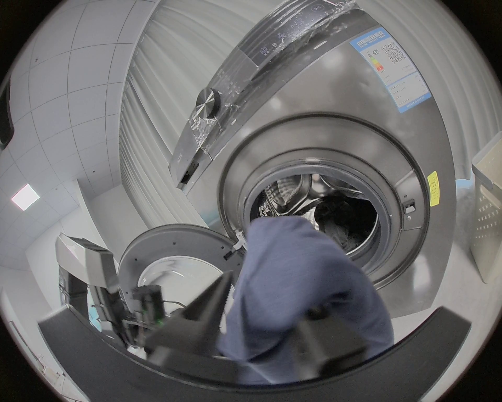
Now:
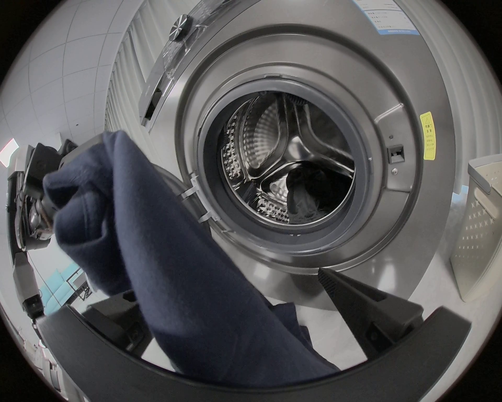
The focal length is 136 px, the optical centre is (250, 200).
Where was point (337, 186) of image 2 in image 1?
[360, 210]
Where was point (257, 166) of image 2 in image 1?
[284, 203]
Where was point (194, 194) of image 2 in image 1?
[242, 247]
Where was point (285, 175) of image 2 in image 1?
[312, 209]
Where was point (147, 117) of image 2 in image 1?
[183, 182]
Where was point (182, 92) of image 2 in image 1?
[223, 169]
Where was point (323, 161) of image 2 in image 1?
[343, 192]
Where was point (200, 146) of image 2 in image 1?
[246, 212]
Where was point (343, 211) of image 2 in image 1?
[372, 243]
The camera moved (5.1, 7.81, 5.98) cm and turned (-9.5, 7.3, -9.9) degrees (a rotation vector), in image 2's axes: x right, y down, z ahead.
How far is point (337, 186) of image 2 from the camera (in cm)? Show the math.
In image 1: (360, 210)
Lens distortion: too large to triangulate
Depth ≈ 40.5 cm
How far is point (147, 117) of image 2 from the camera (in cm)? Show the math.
In image 1: (183, 182)
Lens distortion: too large to triangulate
Depth ≈ 28.1 cm
